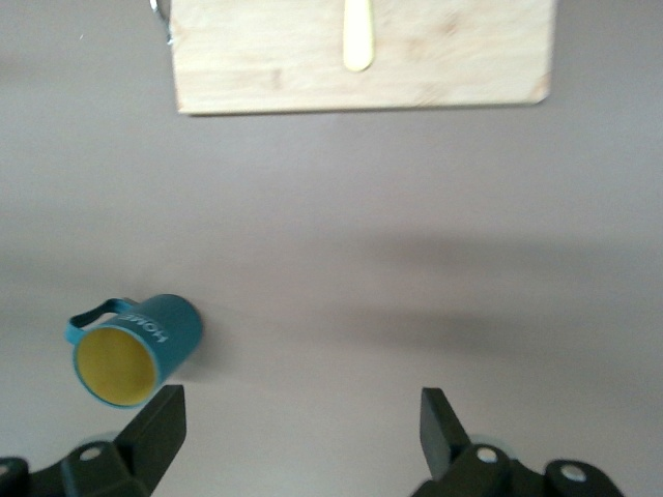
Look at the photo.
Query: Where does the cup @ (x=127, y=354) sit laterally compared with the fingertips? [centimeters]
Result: 18.2 cm to the left.
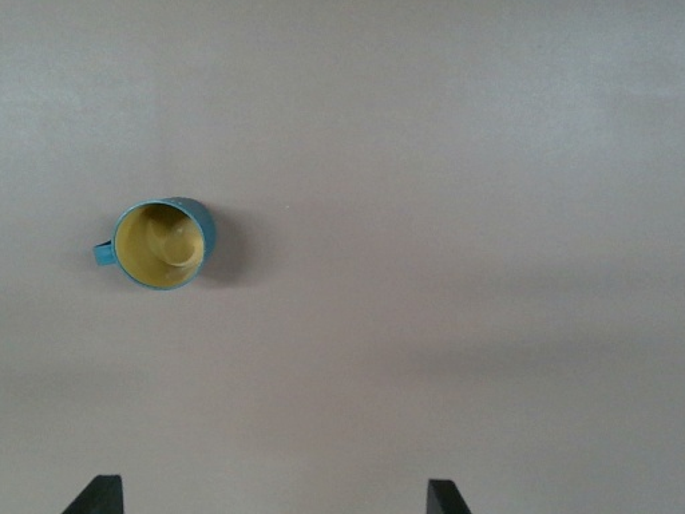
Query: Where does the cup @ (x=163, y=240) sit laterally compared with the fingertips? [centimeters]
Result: 14.6 cm to the left.
